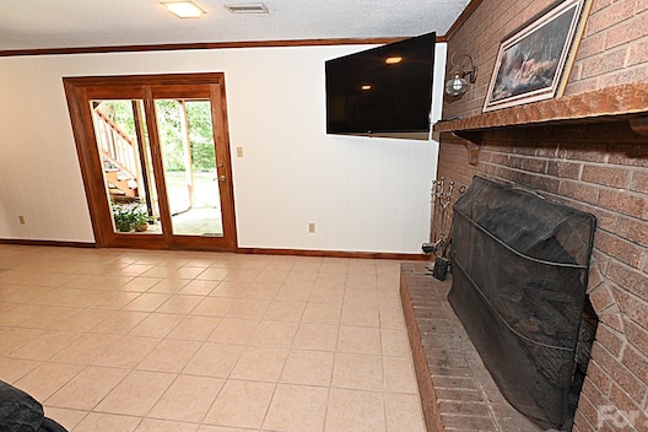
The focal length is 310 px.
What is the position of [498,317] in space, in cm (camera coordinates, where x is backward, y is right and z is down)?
(-130, 75, 43)

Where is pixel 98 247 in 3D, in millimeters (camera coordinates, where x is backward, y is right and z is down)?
(-4107, -2914, 405)

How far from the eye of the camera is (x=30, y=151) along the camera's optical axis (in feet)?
12.7

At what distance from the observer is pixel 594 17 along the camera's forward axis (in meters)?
1.03

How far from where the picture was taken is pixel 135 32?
2963mm

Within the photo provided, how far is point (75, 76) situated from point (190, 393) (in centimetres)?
377

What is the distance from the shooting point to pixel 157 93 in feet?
11.7

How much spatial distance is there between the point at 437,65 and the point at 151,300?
139 inches

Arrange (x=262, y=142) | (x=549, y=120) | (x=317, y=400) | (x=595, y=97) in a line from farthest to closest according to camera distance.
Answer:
(x=262, y=142)
(x=317, y=400)
(x=549, y=120)
(x=595, y=97)

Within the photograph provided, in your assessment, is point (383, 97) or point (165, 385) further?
point (383, 97)

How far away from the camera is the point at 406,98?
2.49 meters

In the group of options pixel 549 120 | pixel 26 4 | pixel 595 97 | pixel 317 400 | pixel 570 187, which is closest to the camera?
pixel 595 97

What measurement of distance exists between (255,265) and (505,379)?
2722 millimetres

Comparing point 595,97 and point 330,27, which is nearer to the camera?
point 595,97

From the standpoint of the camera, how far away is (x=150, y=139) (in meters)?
3.72

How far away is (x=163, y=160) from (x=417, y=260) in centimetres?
325

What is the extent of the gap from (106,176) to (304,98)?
2721 millimetres

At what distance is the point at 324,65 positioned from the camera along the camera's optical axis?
3.21m

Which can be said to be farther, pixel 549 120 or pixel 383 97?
pixel 383 97

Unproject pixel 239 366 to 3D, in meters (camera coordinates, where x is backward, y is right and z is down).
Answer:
(-1.97, -0.53, 0.95)

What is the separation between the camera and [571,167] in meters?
1.13

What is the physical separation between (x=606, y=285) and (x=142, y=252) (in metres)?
4.41

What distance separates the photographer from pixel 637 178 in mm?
837
